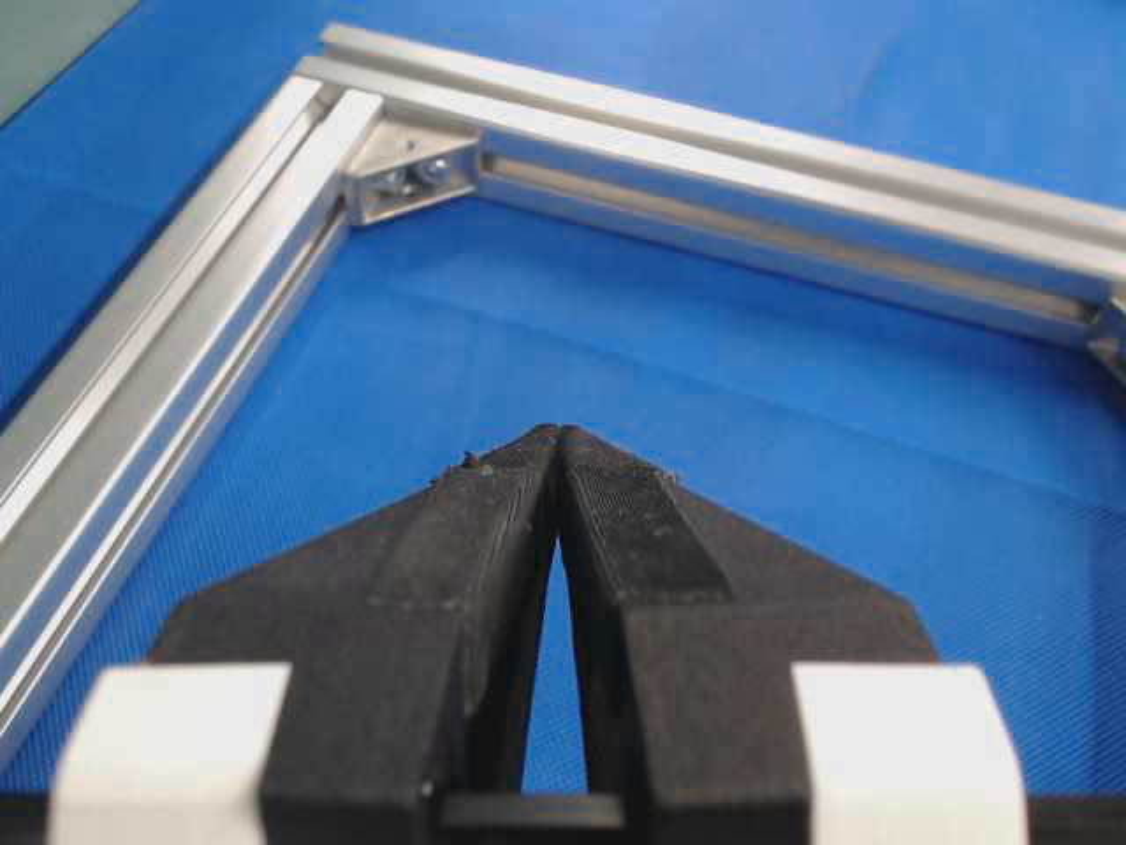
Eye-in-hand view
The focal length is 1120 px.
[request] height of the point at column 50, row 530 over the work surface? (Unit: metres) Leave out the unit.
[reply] 0.027
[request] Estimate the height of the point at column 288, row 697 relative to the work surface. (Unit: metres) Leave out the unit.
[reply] 0.160
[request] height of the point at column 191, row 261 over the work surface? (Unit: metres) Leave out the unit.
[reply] 0.026
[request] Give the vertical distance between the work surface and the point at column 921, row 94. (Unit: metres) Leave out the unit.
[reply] 0.000
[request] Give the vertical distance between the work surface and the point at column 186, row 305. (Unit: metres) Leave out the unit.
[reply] 0.024
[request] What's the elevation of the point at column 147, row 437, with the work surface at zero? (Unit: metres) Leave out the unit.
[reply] 0.026
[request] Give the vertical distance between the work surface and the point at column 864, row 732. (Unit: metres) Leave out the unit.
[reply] 0.163
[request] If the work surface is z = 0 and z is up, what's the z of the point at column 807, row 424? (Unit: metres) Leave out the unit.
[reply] 0.000
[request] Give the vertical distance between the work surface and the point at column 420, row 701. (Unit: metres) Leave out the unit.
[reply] 0.160
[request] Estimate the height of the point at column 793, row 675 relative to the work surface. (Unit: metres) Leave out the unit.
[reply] 0.161
